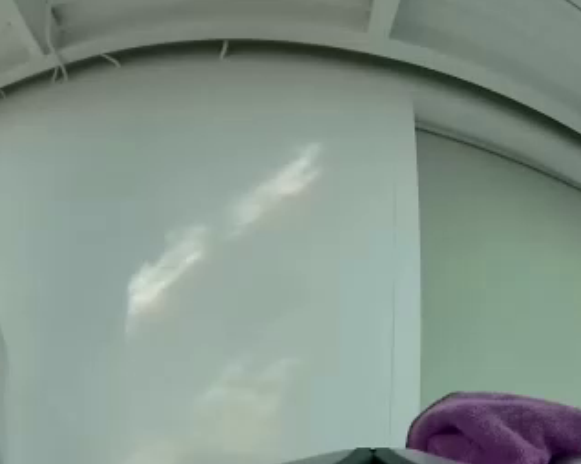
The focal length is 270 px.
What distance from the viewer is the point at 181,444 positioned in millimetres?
688

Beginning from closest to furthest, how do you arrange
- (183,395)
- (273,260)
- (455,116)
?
(183,395) < (273,260) < (455,116)

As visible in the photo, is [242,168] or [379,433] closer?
[379,433]

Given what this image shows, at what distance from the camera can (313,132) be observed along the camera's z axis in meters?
1.288

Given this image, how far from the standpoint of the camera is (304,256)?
0.978 metres

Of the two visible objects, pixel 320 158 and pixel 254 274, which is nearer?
pixel 254 274

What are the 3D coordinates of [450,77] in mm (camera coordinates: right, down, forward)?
(943, -1073, 1596)

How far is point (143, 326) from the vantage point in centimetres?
88.5

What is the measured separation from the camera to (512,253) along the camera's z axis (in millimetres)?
1201

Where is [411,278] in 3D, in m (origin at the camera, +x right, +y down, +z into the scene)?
(0.433, 0.155, 0.923)

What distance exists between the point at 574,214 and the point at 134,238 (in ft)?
8.488

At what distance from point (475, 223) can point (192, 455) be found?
63.97 inches

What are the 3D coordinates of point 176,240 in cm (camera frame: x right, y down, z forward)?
(-41.3, 1.8, 103.7)

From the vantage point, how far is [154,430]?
0.714 metres

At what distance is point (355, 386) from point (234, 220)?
72.2 cm

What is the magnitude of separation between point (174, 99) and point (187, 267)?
96.1 centimetres

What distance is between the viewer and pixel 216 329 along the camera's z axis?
2.838ft

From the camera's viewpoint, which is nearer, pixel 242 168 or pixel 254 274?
pixel 254 274

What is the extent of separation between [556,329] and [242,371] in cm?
158.1

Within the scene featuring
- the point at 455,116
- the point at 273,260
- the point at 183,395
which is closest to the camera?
the point at 183,395

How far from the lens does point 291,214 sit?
3.497 feet

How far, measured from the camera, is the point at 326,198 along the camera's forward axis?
110.2 cm

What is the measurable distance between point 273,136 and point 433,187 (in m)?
0.855
